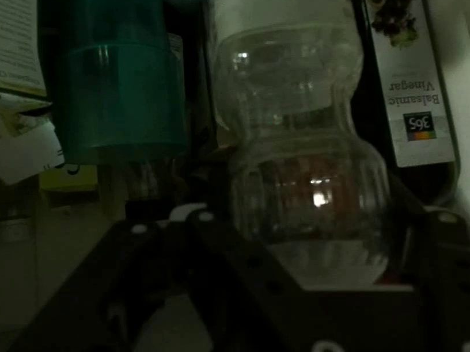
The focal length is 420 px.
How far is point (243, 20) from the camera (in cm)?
17.4
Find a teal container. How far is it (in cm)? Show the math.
Pixel: (118, 86)
Edge pixels: (62, 53), (168, 46)
Span in the image = sqrt((168 - 62)^2 + (53 - 46)^2) = 106 px
Actual span ≈ 6.7 cm
Distance from the camera = focal length * actual span / span in the image = 420 * 6.7 / 106 = 26.5 cm
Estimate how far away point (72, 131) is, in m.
0.25
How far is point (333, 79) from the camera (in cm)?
16.9
